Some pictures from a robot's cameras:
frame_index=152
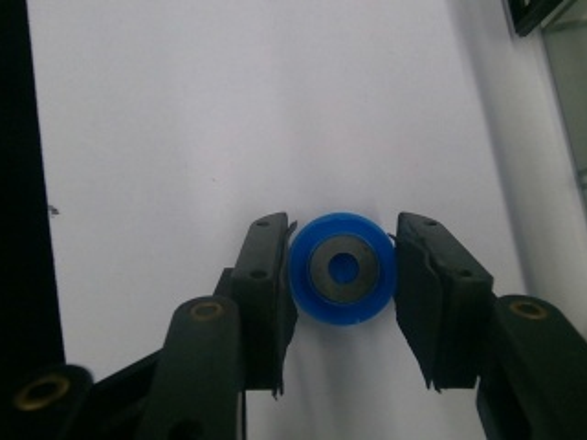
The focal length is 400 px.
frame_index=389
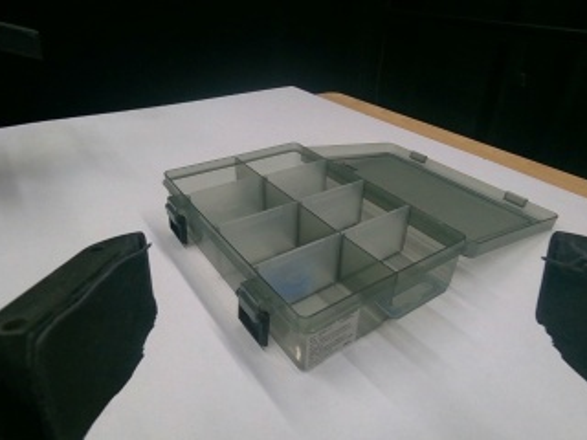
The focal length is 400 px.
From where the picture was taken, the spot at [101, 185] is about 39 centimetres away.
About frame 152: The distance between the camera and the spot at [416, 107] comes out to 12 centimetres.
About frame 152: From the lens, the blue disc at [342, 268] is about 9 centimetres away.
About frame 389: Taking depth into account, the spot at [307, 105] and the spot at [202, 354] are 49 centimetres apart.
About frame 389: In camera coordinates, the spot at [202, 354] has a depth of 22 centimetres.
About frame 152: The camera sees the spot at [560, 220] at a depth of 11 centimetres.
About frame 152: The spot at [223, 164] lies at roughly 12 centimetres from the camera.
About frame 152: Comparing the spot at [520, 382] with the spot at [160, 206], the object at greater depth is the spot at [160, 206].
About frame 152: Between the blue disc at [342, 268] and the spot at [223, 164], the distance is 5 centimetres.
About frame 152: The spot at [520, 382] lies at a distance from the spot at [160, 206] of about 10 centimetres.
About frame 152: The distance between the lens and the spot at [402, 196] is 11 centimetres.
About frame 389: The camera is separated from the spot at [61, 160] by 44 centimetres.
